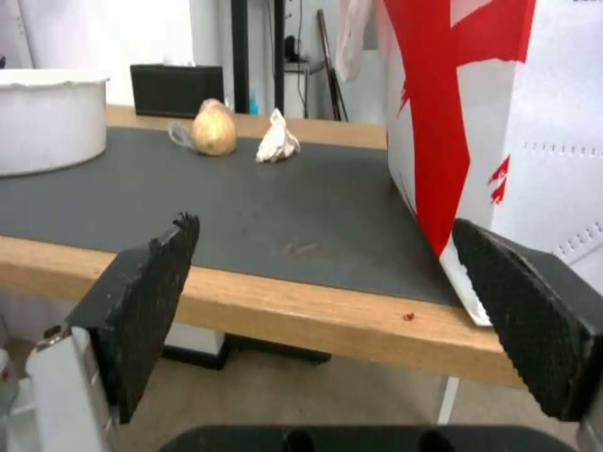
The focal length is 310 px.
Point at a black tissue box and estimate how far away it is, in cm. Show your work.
Pixel: (166, 90)
Opposite edges: (133, 89), (223, 92)
Size in pixels = sqrt((223 - 133)**2 + (92 - 89)**2) = 90 px
True size ~ 22.7 cm
Distance = focal length * true size / size in pixels = 310 * 22.7 / 90 = 78.2 cm
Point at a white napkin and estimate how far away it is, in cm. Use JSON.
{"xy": [279, 145], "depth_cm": 50.1}
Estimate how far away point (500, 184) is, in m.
0.20
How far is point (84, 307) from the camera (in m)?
0.07
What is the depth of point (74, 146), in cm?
44.9
